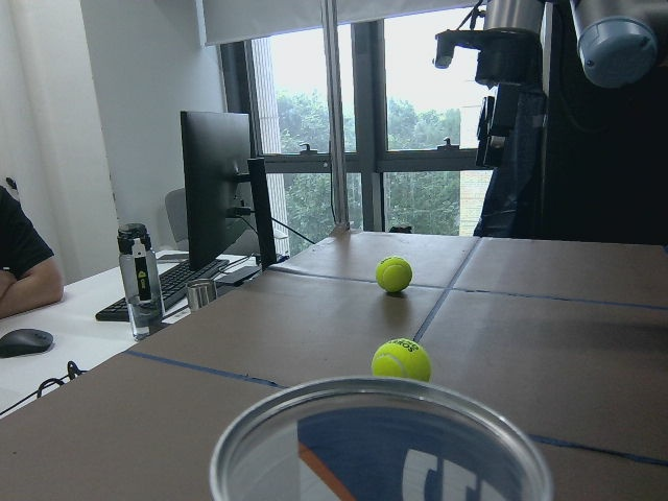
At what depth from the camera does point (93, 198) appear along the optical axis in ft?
7.26

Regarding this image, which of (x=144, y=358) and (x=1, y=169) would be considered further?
(x=1, y=169)

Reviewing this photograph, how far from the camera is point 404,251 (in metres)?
1.16

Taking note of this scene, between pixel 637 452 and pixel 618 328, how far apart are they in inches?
11.60

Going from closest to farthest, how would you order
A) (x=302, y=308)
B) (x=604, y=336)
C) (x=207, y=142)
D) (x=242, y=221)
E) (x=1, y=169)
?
(x=604, y=336) → (x=302, y=308) → (x=207, y=142) → (x=242, y=221) → (x=1, y=169)

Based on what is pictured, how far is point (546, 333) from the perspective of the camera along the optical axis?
70.3 cm

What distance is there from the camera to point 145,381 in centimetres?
63.4

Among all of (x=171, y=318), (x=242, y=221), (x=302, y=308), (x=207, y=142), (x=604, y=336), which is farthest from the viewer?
(x=242, y=221)

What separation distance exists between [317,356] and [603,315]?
44.6 cm

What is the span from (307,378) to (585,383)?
1.092 feet

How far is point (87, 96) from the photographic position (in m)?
2.09

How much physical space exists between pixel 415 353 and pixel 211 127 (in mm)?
720

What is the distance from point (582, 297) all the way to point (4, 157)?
2362mm

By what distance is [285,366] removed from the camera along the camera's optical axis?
2.142ft

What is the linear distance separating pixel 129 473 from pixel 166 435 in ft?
0.20

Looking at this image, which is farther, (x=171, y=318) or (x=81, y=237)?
(x=81, y=237)

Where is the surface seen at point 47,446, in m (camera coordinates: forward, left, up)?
(0.514, 0.305, -0.205)

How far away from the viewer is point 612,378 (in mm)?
576

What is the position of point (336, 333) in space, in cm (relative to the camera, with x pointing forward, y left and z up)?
(74.6, -0.3, -12.3)

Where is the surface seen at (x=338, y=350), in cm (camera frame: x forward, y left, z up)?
(69.1, -0.6, -13.8)

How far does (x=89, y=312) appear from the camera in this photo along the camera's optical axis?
1.16 metres

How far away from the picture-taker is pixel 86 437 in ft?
1.72
